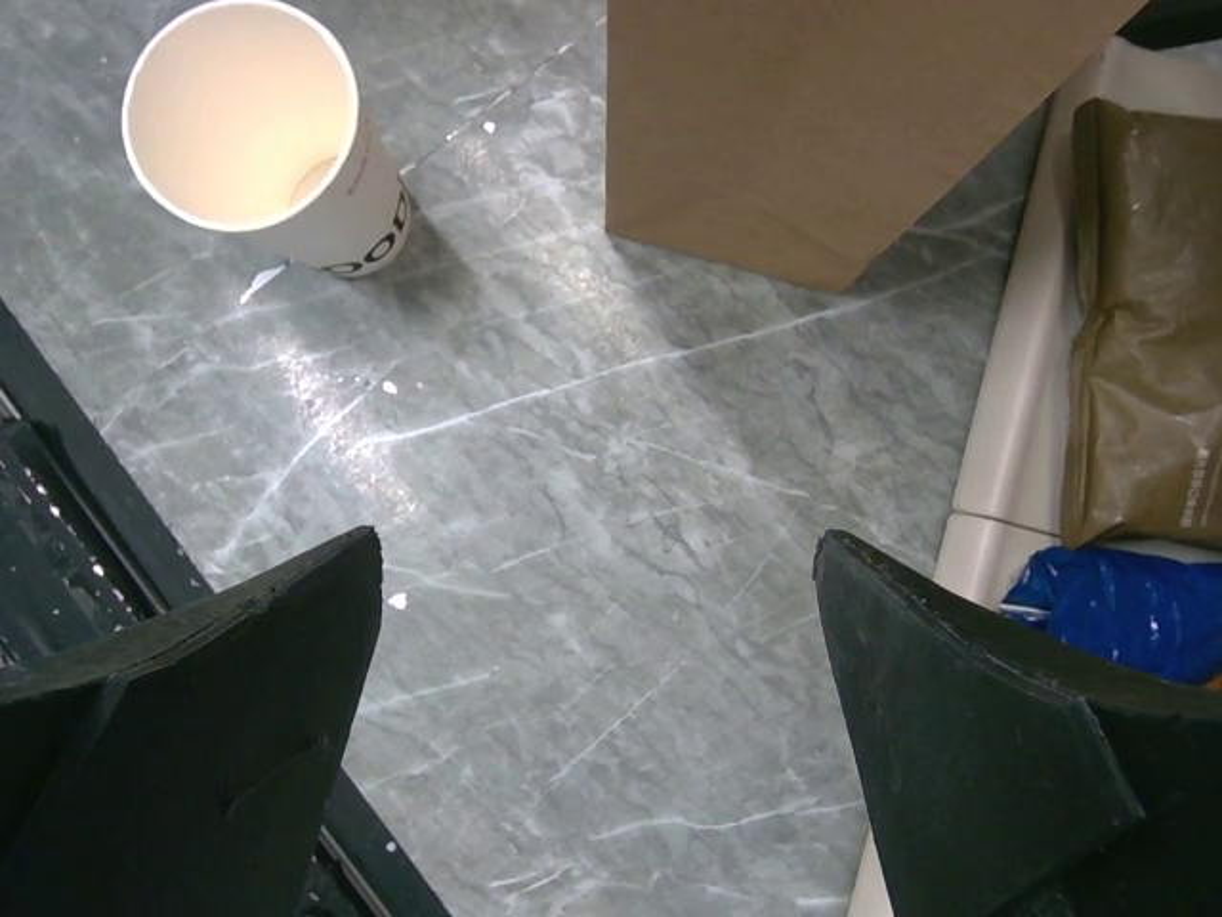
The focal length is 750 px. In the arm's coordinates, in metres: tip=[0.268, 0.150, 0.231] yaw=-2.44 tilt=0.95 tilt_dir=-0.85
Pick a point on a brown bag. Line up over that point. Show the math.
Brown bag: pixel (1142, 467)
Going straight down, the gripper lands at: (632, 524)
Error right in the image ≈ 0.214 m
Error up in the image ≈ 0.025 m
Image right, in the arm's axes = (cos(yaw), sin(yaw)) = (cos(-2.44), sin(-2.44)) = (-0.764, -0.645)
Image up, in the arm's axes = (-sin(yaw), cos(yaw)) = (0.645, -0.764)
Move = error right × image right + error up × image up = 0.214 × (-0.764, -0.645) + 0.025 × (0.645, -0.764) = (-0.147, -0.157) m
Target = tip + move = (0.268, 0.150) + (-0.147, -0.157) = (0.121, -0.007) m
Distance to move = √((-0.147)² + (-0.157)²) = 0.215 m
Lined up before the move (within 0.02 m)? 0.215 ≥ 0.02, so no
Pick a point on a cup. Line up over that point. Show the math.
Cup: pixel (252, 138)
Going straight down, the gripper lands at: (632, 524)
Error right in the image ≈ -0.168 m
Error up in the image ≈ 0.172 m
Image right, in the arm's axes = (cos(yaw), sin(yaw)) = (cos(-2.44), sin(-2.44)) = (-0.764, -0.645)
Image up, in the arm's axes = (-sin(yaw), cos(yaw)) = (0.645, -0.764)
Move = error right × image right + error up × image up = -0.168 × (-0.764, -0.645) + 0.172 × (0.645, -0.764) = (0.239, -0.023) m
Target = tip + move = (0.268, 0.150) + (0.239, -0.023) = (0.507, 0.127) m
Distance to move = √(0.239² + (-0.023)²) = 0.240 m
Lined up before the move (within 0.02 m)? 0.240 ≥ 0.02, so no
